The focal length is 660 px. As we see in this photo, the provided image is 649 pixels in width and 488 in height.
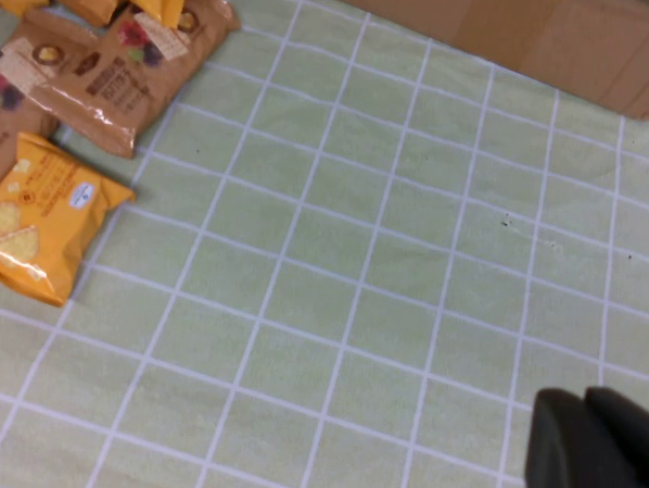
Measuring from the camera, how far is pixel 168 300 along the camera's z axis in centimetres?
36.3

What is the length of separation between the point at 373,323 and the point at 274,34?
8.85 inches

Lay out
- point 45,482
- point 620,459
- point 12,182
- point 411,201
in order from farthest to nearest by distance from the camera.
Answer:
point 411,201
point 12,182
point 45,482
point 620,459

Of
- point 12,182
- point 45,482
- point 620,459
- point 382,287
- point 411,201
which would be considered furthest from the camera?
point 411,201

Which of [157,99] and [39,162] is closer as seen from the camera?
[39,162]

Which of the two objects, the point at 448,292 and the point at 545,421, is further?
the point at 448,292

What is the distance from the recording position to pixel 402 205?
420 millimetres

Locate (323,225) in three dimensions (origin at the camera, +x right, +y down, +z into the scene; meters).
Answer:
(0.000, -0.011, 0.403)

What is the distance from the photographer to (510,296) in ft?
1.318

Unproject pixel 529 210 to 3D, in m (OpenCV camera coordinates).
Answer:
(0.134, -0.022, 0.435)

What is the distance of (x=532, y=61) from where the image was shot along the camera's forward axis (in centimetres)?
47.9

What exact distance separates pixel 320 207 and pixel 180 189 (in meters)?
0.086

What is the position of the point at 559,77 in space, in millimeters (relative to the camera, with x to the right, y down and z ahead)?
(169, -119, 482)

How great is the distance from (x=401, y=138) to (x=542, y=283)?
0.132 m

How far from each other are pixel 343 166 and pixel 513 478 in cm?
21.0

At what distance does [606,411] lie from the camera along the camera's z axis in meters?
0.103

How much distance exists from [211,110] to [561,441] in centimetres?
37.0

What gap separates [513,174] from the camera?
0.448 meters

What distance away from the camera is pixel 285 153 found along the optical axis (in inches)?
16.70

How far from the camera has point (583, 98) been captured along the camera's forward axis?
0.490 metres

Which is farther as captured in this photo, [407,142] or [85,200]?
[407,142]

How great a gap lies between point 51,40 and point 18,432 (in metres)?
0.238

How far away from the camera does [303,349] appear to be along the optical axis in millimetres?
363
